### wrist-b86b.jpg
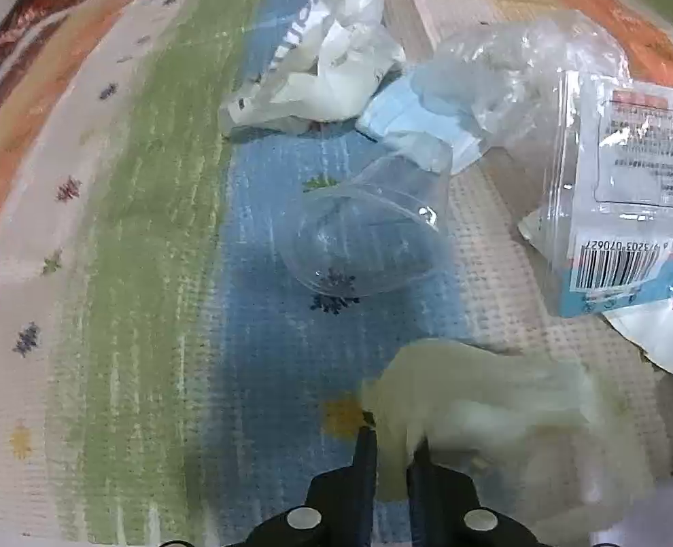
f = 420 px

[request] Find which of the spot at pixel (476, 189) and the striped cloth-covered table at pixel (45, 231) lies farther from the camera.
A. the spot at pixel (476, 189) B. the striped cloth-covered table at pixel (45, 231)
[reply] B
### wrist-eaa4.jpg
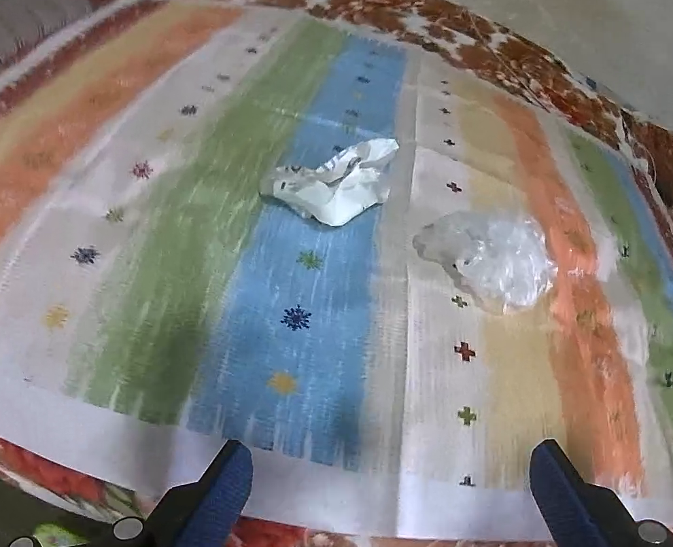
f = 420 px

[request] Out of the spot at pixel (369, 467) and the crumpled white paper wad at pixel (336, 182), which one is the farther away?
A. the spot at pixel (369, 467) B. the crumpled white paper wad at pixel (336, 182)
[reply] B
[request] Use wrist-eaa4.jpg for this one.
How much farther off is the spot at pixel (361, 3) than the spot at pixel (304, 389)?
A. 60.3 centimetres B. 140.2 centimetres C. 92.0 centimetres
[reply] A
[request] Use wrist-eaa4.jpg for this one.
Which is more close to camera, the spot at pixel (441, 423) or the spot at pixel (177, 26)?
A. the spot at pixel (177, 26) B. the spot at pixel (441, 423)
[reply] B
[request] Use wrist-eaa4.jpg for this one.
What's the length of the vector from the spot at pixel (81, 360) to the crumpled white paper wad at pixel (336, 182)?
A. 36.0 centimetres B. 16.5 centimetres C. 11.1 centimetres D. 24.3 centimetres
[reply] D
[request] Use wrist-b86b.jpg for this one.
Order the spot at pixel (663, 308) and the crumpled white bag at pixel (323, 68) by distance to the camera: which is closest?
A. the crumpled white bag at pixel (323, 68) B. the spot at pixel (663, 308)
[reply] B
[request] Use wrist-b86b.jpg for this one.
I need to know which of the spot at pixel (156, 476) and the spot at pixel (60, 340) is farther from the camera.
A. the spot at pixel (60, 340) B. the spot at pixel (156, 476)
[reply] A
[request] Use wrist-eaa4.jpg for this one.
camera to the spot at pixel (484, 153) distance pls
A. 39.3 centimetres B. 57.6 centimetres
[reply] B
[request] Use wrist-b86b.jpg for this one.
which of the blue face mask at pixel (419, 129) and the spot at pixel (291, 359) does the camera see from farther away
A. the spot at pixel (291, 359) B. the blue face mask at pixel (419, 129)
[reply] B
